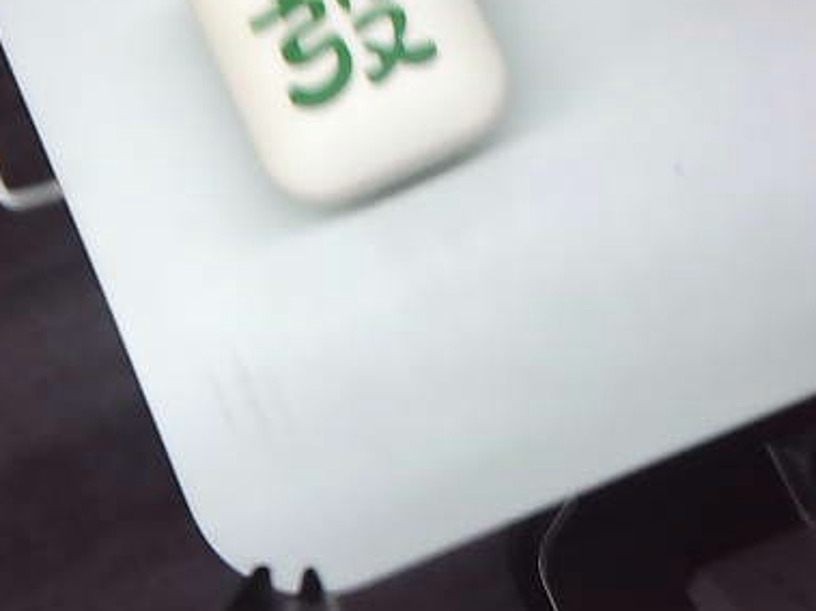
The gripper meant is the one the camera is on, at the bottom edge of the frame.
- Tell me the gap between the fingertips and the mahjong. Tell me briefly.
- 22.9 cm in a straight line.
